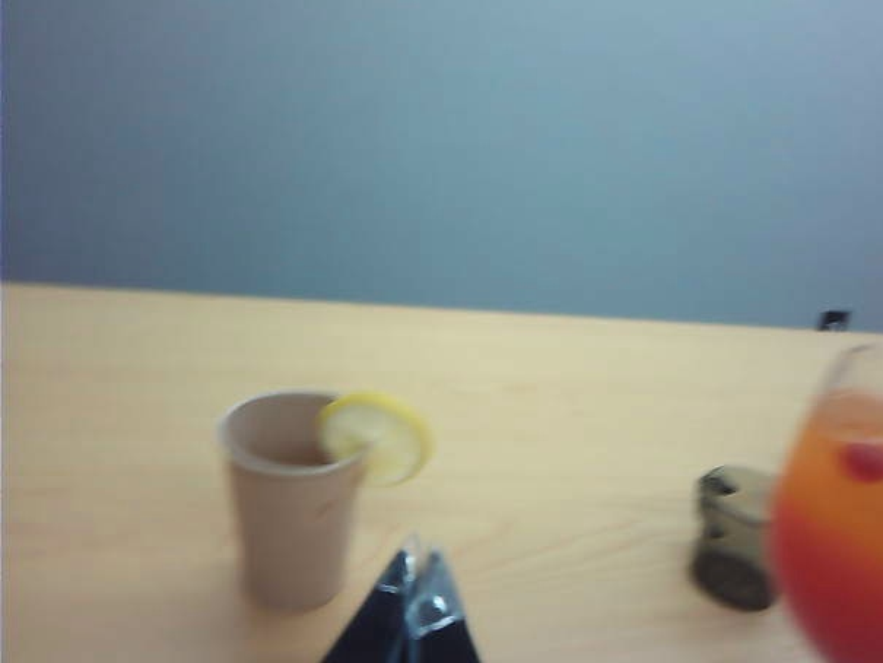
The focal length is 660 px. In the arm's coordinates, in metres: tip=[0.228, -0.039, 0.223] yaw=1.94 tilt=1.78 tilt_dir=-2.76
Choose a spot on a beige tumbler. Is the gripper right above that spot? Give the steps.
Beige tumbler: at (291, 495)
Going straight down, the gripper lands: below the image
Offset right in the image: about -0.067 m
Offset up in the image: about 0.181 m
Image right, in the arm's axes = (cos(yaw), sin(yaw)) = (cos(1.94), sin(1.94)) = (-0.361, 0.933)
Image up, in the arm's axes = (-sin(yaw), cos(yaw)) = (-0.933, -0.361)
Move = offset right * image right + offset up * image up = -0.067 * (-0.361, 0.933) + 0.181 * (-0.933, -0.361) = (-0.145, -0.128) m
Goal = tip + move = (0.228, -0.039) + (-0.145, -0.128) = (0.083, -0.167) m
Distance to move = sqrt((-0.145)^2 + (-0.128)^2) = 0.193 m
Lined up (within 0.02 m)? 0.193 >= 0.02, so no
